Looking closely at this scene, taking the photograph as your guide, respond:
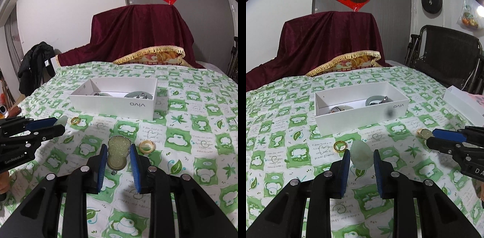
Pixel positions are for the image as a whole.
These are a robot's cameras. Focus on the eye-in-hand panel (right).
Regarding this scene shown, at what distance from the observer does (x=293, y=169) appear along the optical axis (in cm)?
13.4

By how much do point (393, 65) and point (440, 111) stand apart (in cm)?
52.2

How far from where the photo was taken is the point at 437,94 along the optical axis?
0.355 m

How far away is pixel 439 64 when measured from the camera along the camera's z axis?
58.3 centimetres

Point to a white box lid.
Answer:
(465, 104)

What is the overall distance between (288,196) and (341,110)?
0.674ft

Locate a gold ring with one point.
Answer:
(340, 146)

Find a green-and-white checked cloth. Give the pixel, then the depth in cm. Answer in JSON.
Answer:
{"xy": [270, 128], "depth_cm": 19.1}

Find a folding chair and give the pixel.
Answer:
[449,53]

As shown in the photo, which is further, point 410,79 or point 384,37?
point 384,37

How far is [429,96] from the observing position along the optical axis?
332mm

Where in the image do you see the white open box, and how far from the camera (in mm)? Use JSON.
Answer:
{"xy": [361, 117], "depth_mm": 200}

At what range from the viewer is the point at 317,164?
0.489 feet

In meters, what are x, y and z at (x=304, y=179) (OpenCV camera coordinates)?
(-0.085, 0.085, 0.126)

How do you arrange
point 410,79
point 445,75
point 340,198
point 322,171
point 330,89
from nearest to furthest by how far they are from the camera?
point 340,198
point 322,171
point 330,89
point 410,79
point 445,75

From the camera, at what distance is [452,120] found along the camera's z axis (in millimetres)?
245

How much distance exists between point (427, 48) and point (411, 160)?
2.887ft

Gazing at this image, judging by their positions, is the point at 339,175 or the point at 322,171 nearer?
the point at 339,175

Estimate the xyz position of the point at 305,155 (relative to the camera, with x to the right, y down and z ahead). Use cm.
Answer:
(-9.6, 5.8, 15.6)

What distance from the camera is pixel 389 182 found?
7.1cm

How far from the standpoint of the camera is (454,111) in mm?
280

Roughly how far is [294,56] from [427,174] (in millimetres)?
540

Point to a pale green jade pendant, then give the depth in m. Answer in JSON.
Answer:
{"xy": [361, 154], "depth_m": 0.124}
